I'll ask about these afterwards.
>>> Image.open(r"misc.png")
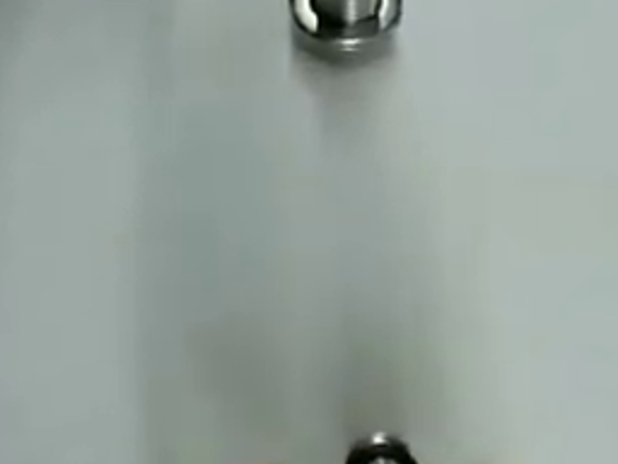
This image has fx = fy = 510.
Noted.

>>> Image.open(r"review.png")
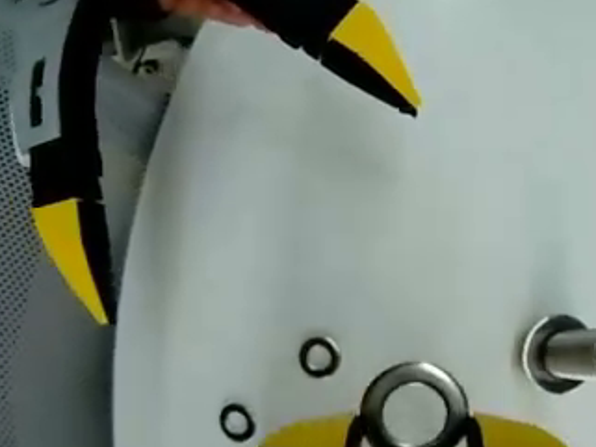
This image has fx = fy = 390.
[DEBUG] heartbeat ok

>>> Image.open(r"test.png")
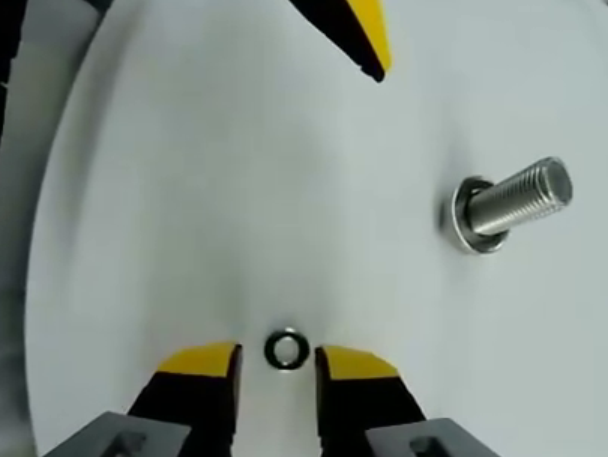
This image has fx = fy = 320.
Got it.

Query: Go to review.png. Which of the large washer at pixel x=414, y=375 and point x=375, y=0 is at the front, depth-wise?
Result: large washer at pixel x=414, y=375
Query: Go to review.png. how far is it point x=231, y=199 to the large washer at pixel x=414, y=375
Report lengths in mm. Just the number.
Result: 135
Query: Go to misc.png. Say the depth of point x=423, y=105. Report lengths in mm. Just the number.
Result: 163
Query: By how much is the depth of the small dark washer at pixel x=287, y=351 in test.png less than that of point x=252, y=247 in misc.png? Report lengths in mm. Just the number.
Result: 23
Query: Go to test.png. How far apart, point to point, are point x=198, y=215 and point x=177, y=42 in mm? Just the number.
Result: 109
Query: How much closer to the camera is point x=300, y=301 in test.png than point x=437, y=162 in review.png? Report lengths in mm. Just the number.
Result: 54
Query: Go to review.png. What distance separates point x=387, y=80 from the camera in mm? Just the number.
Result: 143
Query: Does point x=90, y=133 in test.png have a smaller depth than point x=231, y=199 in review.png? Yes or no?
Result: Yes
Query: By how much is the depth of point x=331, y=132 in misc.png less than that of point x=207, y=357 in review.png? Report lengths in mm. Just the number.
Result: 28
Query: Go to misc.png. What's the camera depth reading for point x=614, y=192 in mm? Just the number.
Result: 151
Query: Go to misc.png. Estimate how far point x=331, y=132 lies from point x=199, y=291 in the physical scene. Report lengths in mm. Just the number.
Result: 65
